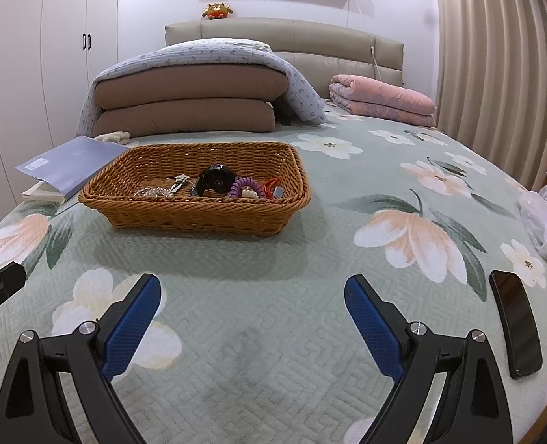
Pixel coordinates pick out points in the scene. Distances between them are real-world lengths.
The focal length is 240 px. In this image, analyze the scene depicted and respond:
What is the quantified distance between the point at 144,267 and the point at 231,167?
218 millimetres

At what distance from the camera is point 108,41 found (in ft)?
3.946

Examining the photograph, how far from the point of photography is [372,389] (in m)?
0.145

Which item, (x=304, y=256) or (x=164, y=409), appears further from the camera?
(x=304, y=256)

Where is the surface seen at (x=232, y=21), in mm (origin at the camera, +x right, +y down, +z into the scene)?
(-260, -1450, 1305)

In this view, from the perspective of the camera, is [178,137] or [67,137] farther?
[67,137]

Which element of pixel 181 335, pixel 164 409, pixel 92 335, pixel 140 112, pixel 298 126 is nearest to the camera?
pixel 92 335

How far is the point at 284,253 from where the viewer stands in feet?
0.893

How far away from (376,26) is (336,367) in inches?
92.63

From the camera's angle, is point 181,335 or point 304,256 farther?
point 304,256

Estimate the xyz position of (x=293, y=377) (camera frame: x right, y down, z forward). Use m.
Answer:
(0.018, 0.118, 0.157)

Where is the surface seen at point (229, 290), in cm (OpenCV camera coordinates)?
(-4.1, 6.6, 22.3)

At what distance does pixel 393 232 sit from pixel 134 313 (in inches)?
12.64

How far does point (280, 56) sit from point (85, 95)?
4.739 feet

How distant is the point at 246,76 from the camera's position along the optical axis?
63.5 centimetres

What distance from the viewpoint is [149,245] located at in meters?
0.263

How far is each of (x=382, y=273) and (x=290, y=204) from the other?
131mm

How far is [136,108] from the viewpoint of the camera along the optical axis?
2.020ft

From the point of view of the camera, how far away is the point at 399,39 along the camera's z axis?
149.2cm

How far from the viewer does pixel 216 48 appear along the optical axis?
1.903 feet

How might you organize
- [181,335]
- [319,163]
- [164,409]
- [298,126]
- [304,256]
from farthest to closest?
[298,126] > [319,163] > [304,256] > [181,335] > [164,409]

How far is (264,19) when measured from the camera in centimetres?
133.0

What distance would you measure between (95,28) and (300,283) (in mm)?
2117
